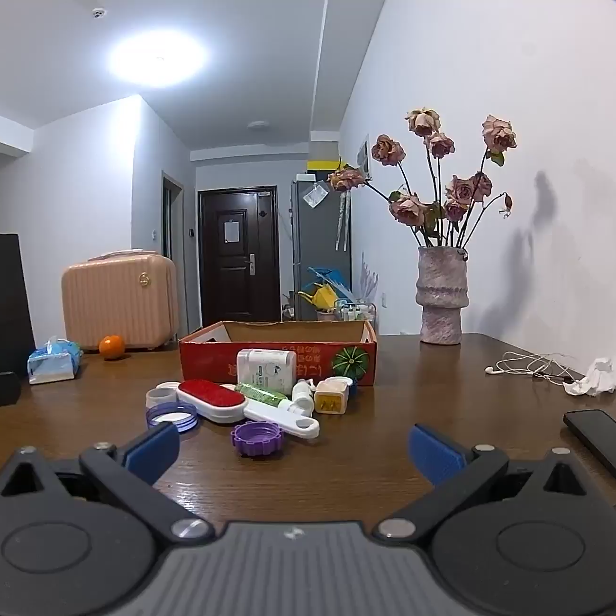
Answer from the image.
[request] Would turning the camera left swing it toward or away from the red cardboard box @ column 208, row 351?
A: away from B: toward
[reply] B
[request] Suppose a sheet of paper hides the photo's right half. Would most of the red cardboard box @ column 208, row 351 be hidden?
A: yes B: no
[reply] B
